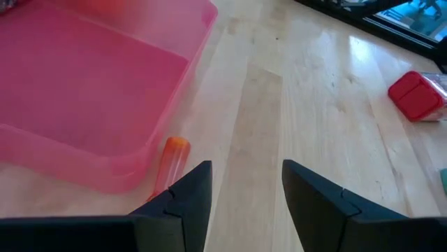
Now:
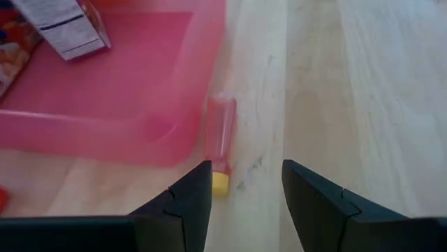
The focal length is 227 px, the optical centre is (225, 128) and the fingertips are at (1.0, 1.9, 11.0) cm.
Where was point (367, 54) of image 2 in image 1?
[292, 133]
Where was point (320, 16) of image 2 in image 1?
[267, 92]
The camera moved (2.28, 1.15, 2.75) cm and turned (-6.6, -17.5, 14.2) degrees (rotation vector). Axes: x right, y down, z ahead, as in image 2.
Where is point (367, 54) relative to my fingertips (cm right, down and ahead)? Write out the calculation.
Match in image 1: (292, 133)
Lens distortion: small
Without the rotation = (292, 133) rotated by (6.6, 17.5, -14.2) degrees = (374, 77)
Disparity in y = 77 − 54 = 23 px
Pixels from centre = 77 − 128 = -51 px
Depth = (focal length × move down − pixels from centre × move ahead) / disparity = (227 × 1.15 − (-51) × 2.75) / 23 = (261.05 − (-140.25)) / 23 = 401.3 / 23 = 17.4 cm
Right of the camera = (x − centre x) × depth / focal length = (367 − 225) × 17.4 / 227 = 10.9 cm
Down from the camera = (y − centre y) × depth / focal length = (54 − 128) × 17.4 / 227 = -5.7 cm
From the fingertips = (right, down, depth) − fingertips = (10.9, -5.7, 17.4) − (1.0, 1.9, 11.0) = (9.9, -7.6, 6.4) cm
Would closing now pinch that exact spot? no
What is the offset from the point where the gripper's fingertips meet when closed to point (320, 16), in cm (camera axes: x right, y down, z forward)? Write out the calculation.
Match in image 1: (267, 92)
Lens distortion: small
Without the rotation = (267, 92) rotated by (6.6, 17.5, -14.2) degrees = (332, 39)
Disparity in y = 39 − 16 = 23 px
Pixels from centre = 39 − 128 = -89 px
Depth = (focal length × move down − pixels from centre × move ahead) / disparity = (227 × 1.15 − (-89) × 2.75) / 23 = (261.05 − (-244.75)) / 23 = 505.8 / 23 = 22.0 cm
Right of the camera = (x − centre x) × depth / focal length = (320 − 225) × 22.0 / 227 = 9.2 cm
Down from the camera = (y − centre y) × depth / focal length = (16 − 128) × 22.0 / 227 = -10.9 cm
From the fingertips = (right, down, depth) − fingertips = (9.2, -10.9, 22.0) − (1.0, 1.9, 11.0) = (8.2, -12.8, 11.0) cm
Would closing now pinch that exact spot? no
